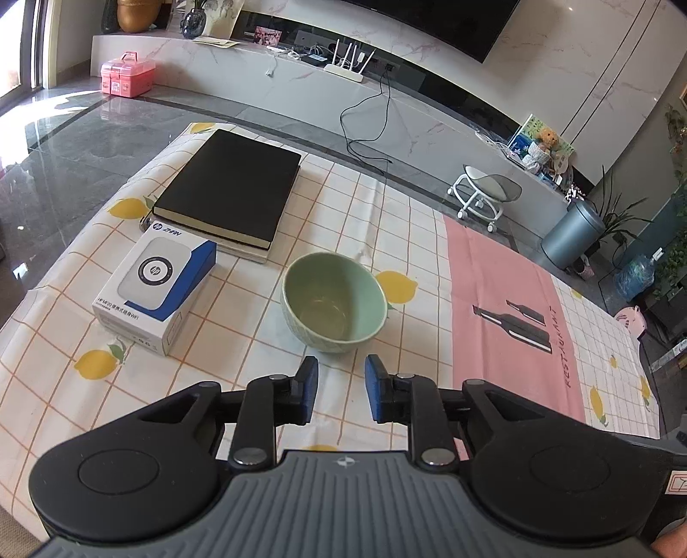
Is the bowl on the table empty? Yes, it appears empty.
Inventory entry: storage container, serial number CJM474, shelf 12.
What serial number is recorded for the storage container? The recorded serial number is CJM474.
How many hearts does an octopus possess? An octopus possesses three hearts.
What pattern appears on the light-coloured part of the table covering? It bears a grid of thin brownish-orange lines with yellow lemons.
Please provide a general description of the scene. The photograph shows a covered table in an indoor room, with a bowl, a boxed product and a dark-covered book resting upon it. Black gripper jaws extend into the foreground. Behind the table are a glossy tiled floor and a long marble-patterned ledge holding various household items.
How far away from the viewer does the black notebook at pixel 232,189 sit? I'd say 365 millimeters.
